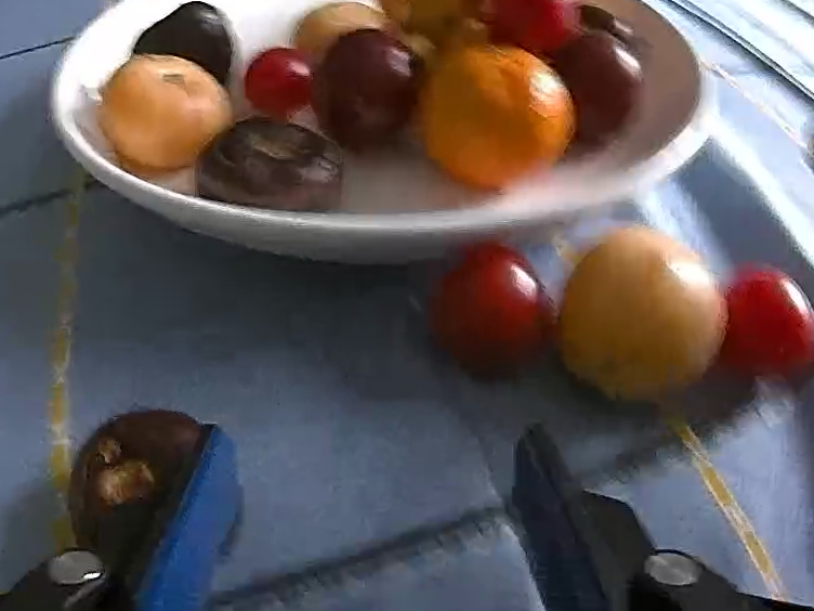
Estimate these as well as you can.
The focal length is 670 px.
[request] Viewing this photo the right way up, on which side of the yellow-orange round fruit at (496, 112) does the small dark brown round fruit at (370, 78) appear: right or left?
(A) right (B) left
[reply] (B)
[request] Which side of the small dark brown round fruit at (370, 78), right or left as the camera sees it, would you poke so that it slides closer to the yellow-orange round fruit at (496, 112)?
(A) left (B) right
[reply] (A)
